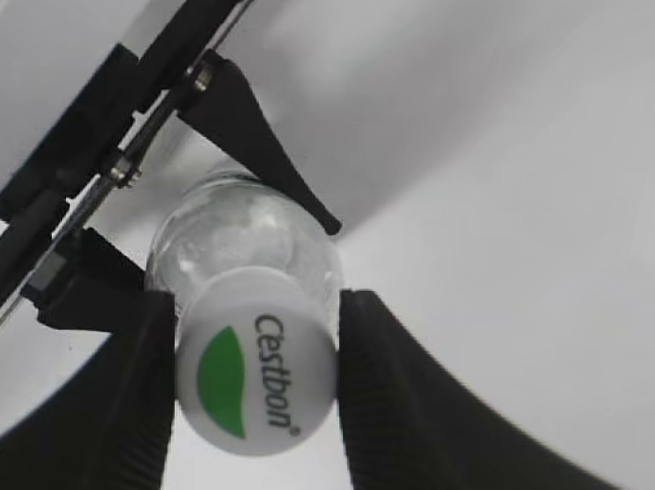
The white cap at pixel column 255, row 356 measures 3 cm across.
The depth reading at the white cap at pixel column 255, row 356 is 11 cm.
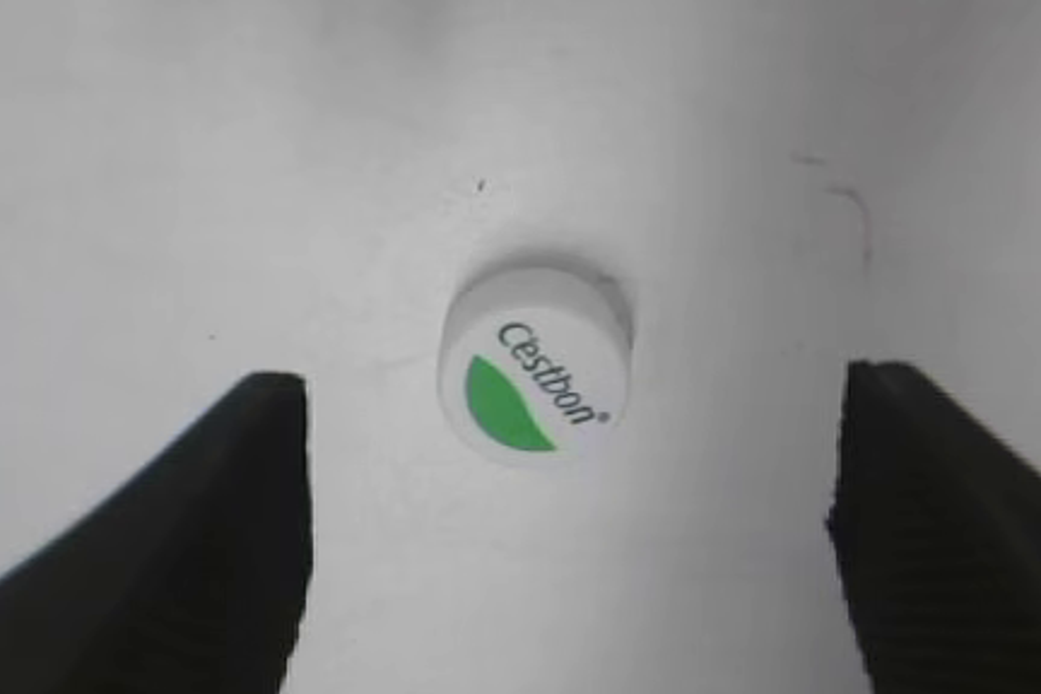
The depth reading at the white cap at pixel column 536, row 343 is 18 cm.
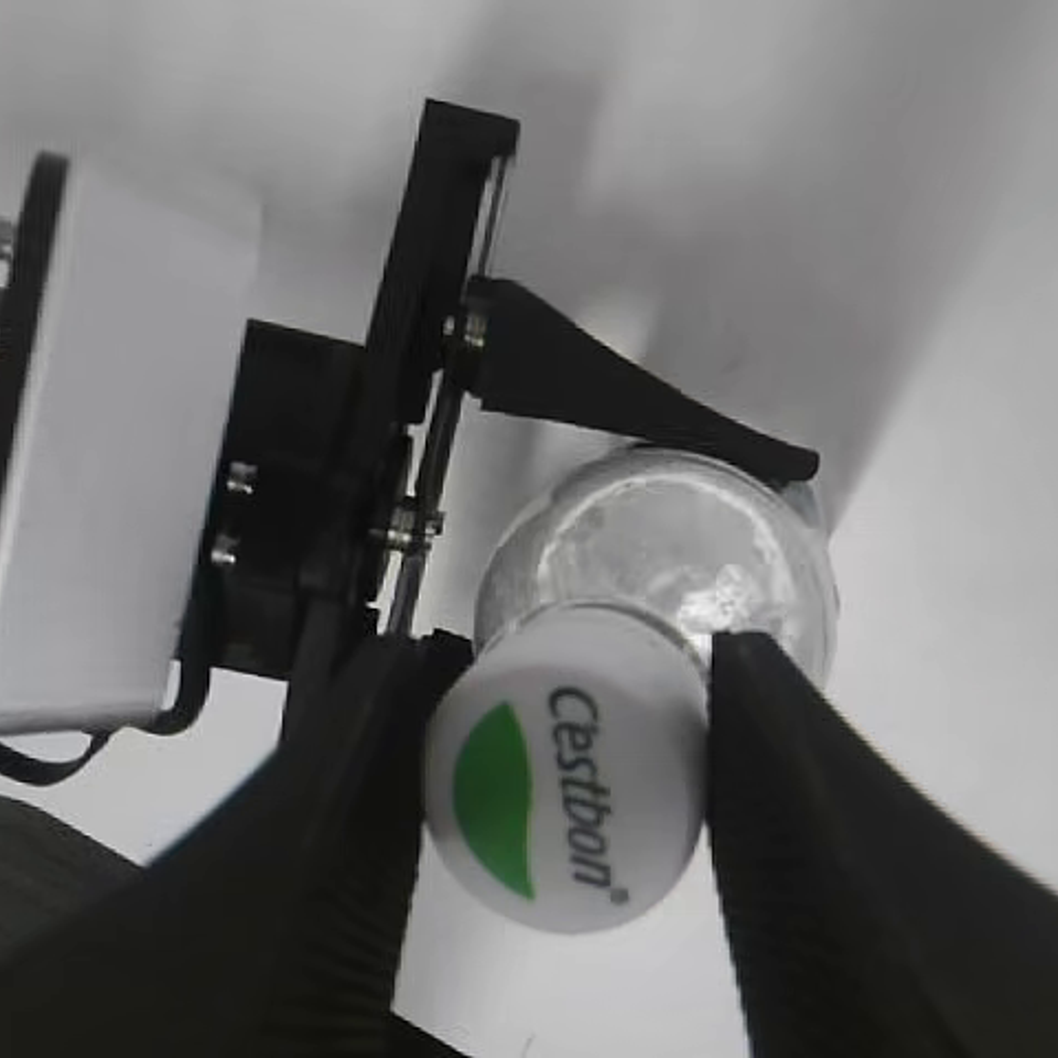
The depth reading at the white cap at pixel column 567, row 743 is 11 cm.
